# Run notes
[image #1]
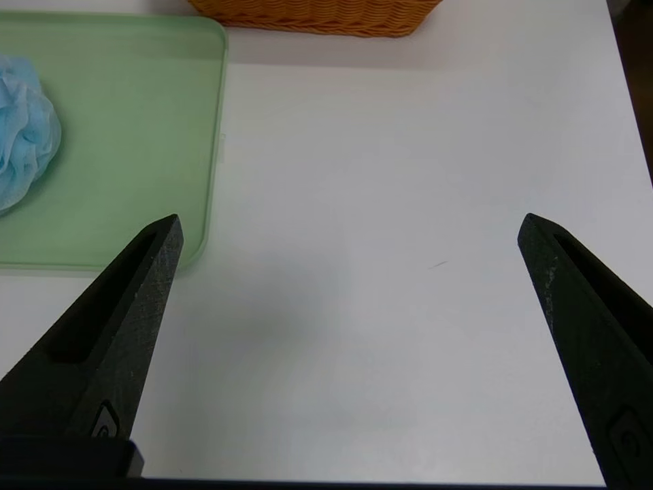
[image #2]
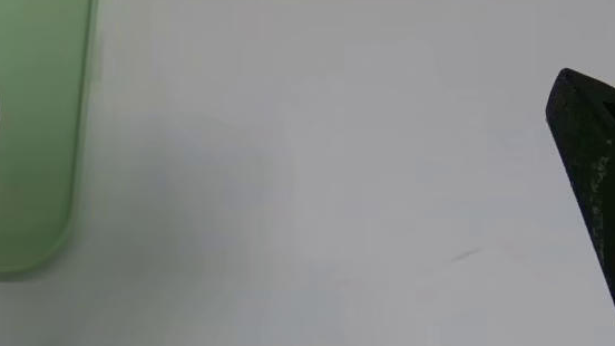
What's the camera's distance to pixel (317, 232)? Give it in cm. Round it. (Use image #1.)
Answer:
38 centimeters
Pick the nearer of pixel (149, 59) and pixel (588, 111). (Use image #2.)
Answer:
pixel (588, 111)
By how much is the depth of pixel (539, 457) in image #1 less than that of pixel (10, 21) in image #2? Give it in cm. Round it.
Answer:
6 centimeters
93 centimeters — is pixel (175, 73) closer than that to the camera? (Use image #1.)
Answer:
yes
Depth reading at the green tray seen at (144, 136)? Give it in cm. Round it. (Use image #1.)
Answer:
40 centimeters
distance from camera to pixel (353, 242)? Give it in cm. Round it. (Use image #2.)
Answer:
38 centimeters
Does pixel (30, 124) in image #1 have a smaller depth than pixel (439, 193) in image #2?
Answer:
yes
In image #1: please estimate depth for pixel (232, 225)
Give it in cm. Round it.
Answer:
38 centimeters
